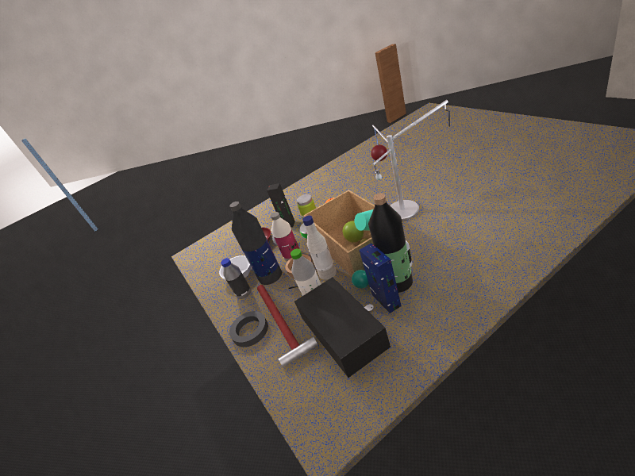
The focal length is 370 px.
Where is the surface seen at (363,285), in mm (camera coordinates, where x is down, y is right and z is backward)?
(144, 139, -1116)

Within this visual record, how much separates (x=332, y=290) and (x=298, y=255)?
0.14 meters

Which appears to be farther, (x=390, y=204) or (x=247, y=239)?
(x=390, y=204)

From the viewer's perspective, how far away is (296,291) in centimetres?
121.8

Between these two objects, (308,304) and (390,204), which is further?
(390,204)

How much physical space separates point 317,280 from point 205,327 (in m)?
1.27

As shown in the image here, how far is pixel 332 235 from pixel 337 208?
4.06 inches

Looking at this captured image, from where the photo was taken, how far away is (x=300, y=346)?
3.304 feet

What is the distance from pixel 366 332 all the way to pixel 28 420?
2.07 meters

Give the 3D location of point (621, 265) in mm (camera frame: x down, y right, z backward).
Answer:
(123, 1366, -1669)

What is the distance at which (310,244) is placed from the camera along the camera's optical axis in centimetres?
114.2

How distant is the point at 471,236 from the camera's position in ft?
3.89

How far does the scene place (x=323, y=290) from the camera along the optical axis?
3.502 feet

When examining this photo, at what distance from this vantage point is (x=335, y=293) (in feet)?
3.43

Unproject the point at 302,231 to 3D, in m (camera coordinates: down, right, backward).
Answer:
(-0.026, -0.059, -1.416)

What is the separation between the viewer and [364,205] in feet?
4.33

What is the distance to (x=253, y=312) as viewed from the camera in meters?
1.17

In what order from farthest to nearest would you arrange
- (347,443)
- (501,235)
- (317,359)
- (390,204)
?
(390,204) → (501,235) → (317,359) → (347,443)

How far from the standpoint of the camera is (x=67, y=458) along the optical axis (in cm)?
170.9

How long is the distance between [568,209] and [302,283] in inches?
33.86

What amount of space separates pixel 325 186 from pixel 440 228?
0.62m

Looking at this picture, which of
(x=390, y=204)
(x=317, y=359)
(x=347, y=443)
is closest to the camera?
(x=347, y=443)
